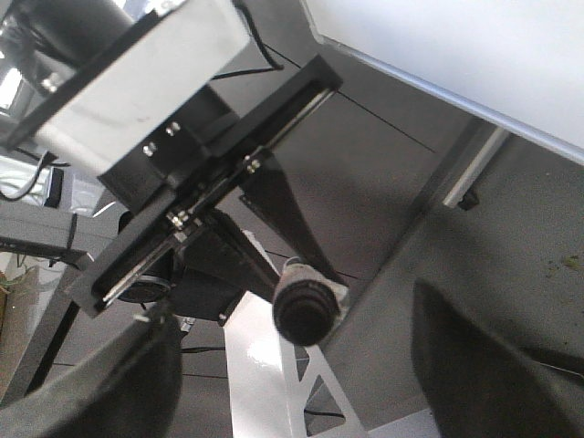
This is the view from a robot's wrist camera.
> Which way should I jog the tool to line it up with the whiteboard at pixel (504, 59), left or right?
Right.
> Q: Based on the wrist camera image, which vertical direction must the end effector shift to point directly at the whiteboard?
Up.
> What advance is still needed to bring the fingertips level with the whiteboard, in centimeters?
31.0cm.
